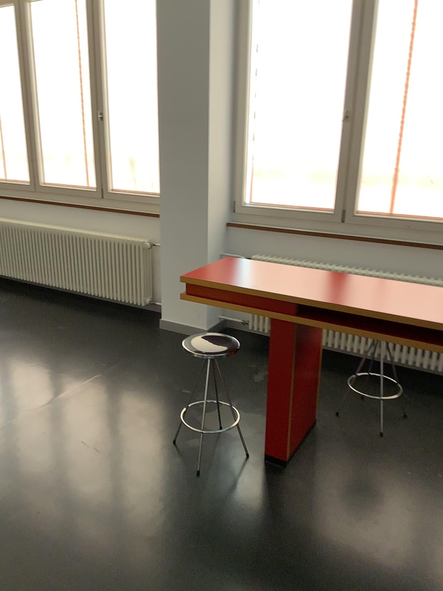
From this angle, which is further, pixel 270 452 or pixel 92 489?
pixel 270 452

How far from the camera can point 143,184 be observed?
4.48 metres

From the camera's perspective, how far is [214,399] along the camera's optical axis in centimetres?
306

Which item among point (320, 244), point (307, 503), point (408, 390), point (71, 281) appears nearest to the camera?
point (307, 503)

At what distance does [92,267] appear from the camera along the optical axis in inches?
180

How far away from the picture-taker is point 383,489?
7.53 ft

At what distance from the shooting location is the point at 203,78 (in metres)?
3.37

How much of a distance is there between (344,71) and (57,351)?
281 cm

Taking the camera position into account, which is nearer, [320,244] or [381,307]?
[381,307]

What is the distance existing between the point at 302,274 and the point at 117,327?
2.17 meters

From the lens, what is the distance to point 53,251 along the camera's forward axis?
4.76m

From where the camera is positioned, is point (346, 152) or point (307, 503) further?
point (346, 152)

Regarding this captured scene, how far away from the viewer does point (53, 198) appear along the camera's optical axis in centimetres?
486

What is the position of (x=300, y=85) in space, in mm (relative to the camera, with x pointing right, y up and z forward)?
(573, 1468, 3553)

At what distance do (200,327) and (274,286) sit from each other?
1712mm

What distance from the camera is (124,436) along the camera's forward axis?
2658mm

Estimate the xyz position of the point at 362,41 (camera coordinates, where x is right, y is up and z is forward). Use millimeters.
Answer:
(911, 1590, 3166)

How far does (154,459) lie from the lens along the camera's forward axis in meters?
2.48

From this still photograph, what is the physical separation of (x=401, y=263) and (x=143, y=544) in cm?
237

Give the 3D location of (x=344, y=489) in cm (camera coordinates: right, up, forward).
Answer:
(57, -93, 228)

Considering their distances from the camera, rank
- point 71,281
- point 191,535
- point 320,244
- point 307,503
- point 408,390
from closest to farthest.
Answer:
1. point 191,535
2. point 307,503
3. point 408,390
4. point 320,244
5. point 71,281

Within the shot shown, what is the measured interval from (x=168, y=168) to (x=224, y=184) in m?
0.45

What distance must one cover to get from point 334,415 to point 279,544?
3.50 ft
